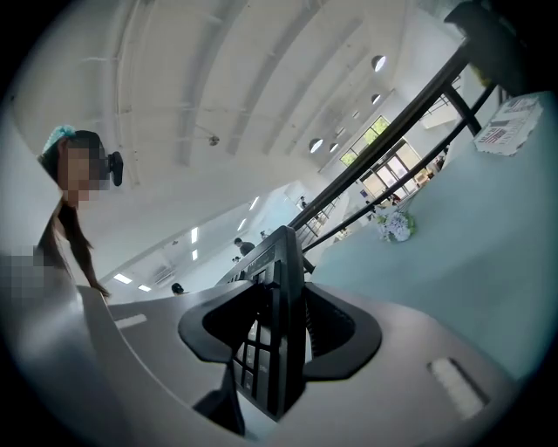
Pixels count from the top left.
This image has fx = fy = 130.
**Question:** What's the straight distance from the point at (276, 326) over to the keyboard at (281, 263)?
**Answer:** 4.7 cm

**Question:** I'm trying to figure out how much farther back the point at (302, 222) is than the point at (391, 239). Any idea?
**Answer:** 53.6 cm

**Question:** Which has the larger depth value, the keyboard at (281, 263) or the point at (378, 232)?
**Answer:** the point at (378, 232)

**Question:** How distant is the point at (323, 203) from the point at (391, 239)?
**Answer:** 43.7 cm

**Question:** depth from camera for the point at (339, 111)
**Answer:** 393.0 cm

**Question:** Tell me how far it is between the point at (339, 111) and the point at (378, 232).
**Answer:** 574.5 cm

